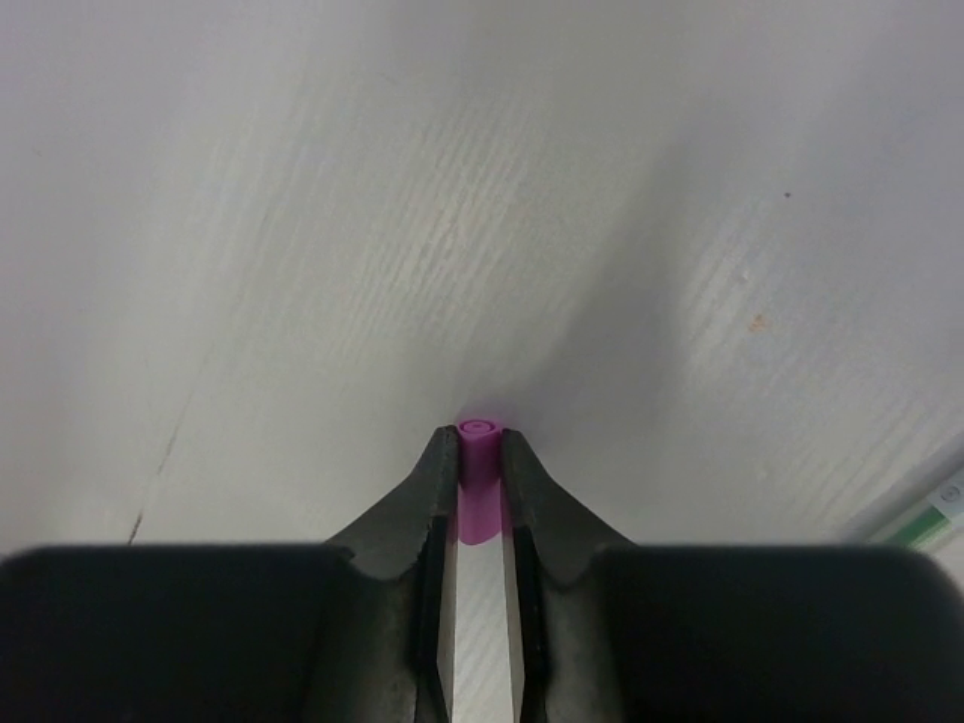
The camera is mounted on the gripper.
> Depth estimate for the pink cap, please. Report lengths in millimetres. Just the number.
142
